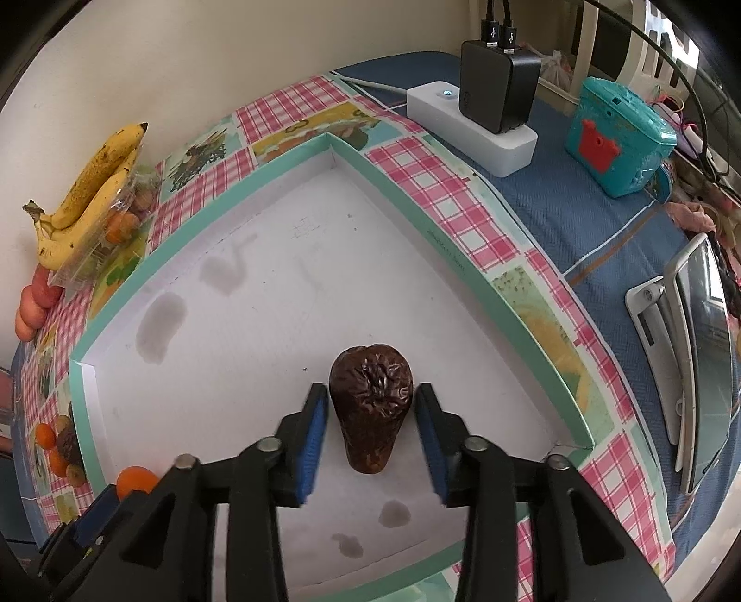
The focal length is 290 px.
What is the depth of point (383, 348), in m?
0.111
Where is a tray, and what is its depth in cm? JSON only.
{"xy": [370, 285], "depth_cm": 14.9}
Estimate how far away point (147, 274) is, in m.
0.157
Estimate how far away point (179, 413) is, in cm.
14.2
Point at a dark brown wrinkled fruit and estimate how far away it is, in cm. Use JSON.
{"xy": [371, 417], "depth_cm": 10.4}
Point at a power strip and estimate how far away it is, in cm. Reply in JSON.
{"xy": [494, 150], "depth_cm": 15.9}
